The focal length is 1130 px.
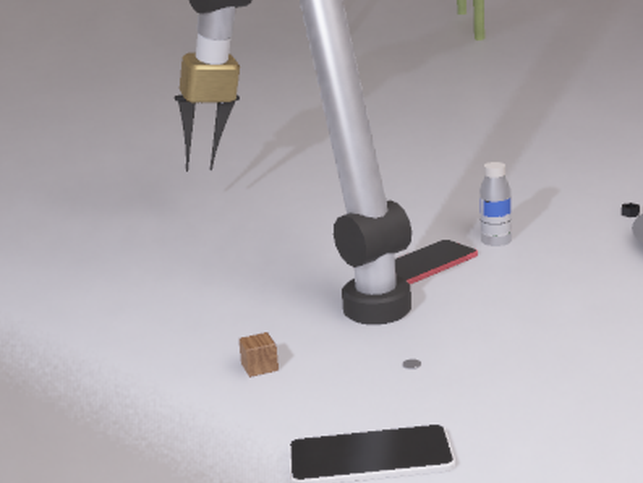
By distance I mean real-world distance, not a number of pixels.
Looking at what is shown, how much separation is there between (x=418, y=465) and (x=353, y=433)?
0.091 meters

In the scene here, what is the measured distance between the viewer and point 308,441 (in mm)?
1152

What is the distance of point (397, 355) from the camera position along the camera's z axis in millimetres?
1327

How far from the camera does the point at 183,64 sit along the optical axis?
1634mm

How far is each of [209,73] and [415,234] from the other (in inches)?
15.15

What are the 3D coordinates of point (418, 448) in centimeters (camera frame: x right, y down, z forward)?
(9.7, 20.5, 112.4)

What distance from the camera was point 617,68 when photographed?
2.541 metres

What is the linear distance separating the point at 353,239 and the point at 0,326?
1.591ft

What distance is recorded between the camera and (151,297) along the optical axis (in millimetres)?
1540

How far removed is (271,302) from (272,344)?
19.8cm

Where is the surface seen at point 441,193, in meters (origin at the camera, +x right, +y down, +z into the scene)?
(0.197, -0.078, 1.841)

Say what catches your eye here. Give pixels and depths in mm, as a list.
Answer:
- phone (433,260): 1564 mm
- bottle (496,206): 1592 mm

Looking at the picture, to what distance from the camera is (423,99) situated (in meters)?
2.409

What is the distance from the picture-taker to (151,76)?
2.802 m

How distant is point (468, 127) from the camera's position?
7.182 feet
